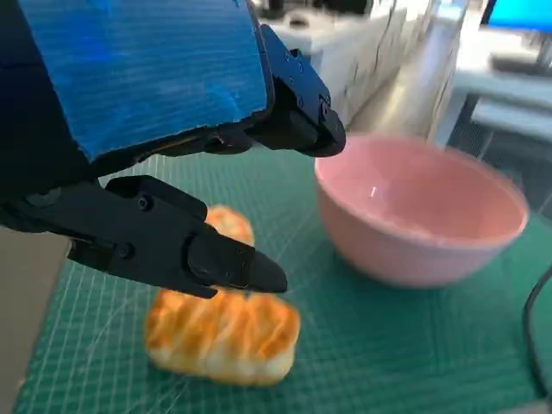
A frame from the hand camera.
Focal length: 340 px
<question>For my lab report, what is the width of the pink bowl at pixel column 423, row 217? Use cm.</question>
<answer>17.7 cm.</answer>
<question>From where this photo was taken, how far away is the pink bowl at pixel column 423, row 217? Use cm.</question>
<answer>41.1 cm.</answer>
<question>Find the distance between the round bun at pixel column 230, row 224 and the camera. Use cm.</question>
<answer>31.7 cm.</answer>
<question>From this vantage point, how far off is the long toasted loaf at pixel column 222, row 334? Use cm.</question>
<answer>22.1 cm.</answer>
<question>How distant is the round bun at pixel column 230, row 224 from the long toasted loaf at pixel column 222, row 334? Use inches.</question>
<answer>4.6 in.</answer>
